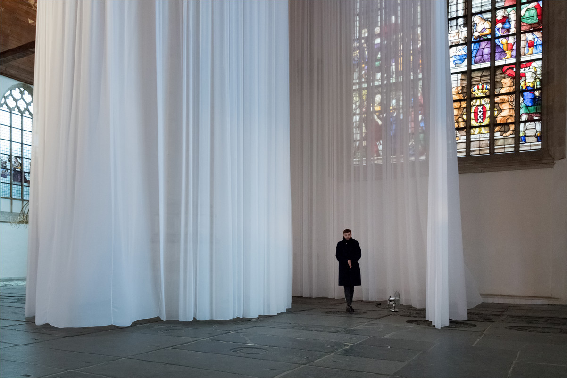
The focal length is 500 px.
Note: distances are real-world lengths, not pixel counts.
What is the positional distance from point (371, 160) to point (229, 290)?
4.47 m

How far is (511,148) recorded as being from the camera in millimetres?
10227

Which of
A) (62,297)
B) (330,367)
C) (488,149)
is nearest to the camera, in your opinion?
(330,367)

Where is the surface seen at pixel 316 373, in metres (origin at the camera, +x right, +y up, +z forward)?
(0.24, -1.37, 3.71)

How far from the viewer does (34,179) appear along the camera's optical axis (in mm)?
6875

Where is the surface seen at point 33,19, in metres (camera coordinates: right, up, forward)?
(-7.62, 5.18, 15.18)

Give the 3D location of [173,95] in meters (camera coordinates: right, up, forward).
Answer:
(-1.46, 1.24, 6.59)

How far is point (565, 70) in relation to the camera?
9562 mm

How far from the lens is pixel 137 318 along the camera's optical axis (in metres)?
6.02

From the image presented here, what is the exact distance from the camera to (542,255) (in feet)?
30.8

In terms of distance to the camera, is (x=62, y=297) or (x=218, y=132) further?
(x=218, y=132)

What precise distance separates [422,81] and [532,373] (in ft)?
19.7

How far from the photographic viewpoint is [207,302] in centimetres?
630

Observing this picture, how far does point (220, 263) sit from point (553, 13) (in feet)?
27.0

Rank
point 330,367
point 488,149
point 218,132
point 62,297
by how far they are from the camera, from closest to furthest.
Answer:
point 330,367 < point 62,297 < point 218,132 < point 488,149

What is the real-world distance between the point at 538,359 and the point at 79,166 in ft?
16.9

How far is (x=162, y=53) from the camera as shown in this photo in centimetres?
659

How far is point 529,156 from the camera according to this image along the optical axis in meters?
9.62

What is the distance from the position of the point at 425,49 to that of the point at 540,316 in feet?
15.5

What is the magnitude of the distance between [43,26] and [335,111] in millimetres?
5563

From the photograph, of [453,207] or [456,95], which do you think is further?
[456,95]

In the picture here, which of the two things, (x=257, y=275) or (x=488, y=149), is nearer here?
(x=257, y=275)

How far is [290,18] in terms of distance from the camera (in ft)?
35.8
